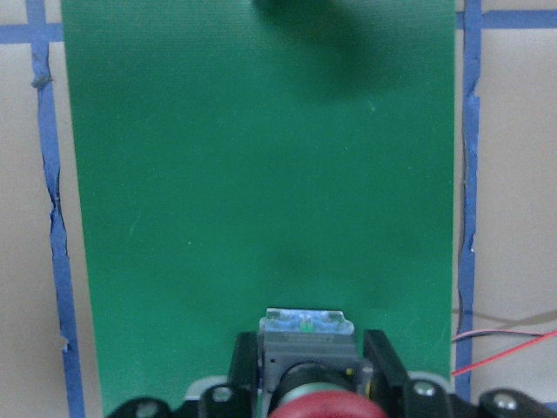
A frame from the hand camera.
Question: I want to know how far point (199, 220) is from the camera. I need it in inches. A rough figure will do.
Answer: 6 inches

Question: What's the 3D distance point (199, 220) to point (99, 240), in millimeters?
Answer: 40 millimeters

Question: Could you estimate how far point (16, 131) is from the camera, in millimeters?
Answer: 226 millimeters

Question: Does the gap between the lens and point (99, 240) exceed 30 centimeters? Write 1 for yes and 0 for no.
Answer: 0

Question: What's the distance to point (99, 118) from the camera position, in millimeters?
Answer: 155 millimeters

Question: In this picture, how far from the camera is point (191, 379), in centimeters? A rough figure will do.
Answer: 17 centimeters

